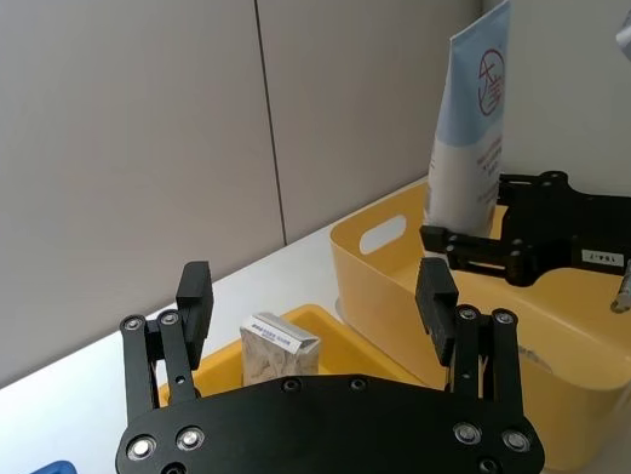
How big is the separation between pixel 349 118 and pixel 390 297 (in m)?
0.361

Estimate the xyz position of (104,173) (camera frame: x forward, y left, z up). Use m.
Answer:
(0.486, 0.220, 0.066)

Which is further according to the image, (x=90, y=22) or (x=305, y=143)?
(x=305, y=143)

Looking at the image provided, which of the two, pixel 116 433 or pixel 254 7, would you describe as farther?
pixel 254 7

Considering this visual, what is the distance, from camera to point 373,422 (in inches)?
4.98

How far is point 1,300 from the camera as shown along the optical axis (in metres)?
0.454

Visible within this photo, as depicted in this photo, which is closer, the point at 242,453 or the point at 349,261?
the point at 242,453

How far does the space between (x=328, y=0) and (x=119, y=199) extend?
365 mm

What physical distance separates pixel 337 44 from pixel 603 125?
446 mm

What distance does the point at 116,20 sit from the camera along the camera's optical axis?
436mm

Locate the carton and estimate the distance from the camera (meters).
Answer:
(279, 346), 0.372 meters

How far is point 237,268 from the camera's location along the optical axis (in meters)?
0.689

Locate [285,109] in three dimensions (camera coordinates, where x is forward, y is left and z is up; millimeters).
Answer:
(634, 41, 171)

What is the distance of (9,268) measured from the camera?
17.64 inches

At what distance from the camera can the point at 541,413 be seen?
0.385 metres

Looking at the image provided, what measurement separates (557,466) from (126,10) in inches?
22.27

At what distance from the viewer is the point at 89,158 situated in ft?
1.532

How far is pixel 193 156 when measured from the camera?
55.9 cm
